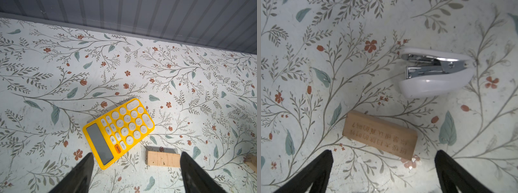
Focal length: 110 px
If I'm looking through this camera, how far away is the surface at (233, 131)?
0.292 m.
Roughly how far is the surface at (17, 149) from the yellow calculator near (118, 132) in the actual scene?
0.177 m.
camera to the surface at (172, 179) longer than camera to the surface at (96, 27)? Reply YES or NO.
NO.
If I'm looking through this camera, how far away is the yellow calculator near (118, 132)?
0.231 m.
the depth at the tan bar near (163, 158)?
0.223 m.
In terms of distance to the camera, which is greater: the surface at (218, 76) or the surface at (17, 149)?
The surface at (218, 76).
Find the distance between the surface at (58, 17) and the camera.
0.365 m.
